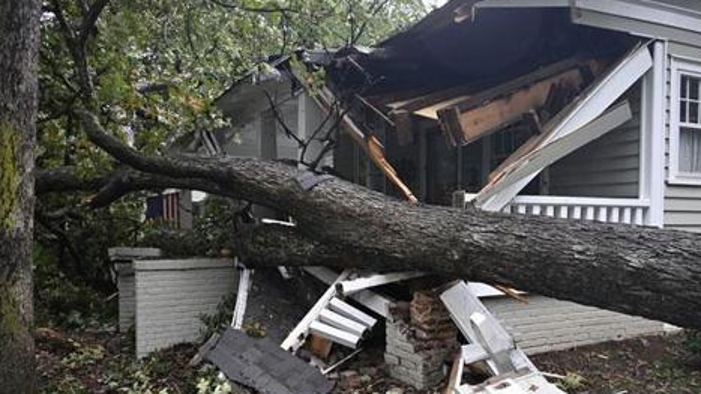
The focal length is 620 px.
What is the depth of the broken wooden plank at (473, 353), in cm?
535.9
